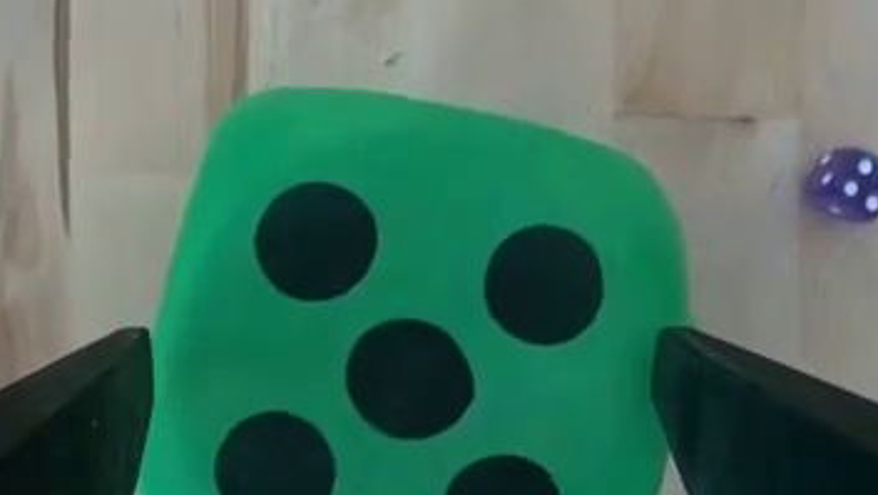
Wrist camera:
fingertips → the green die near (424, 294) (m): 0.009
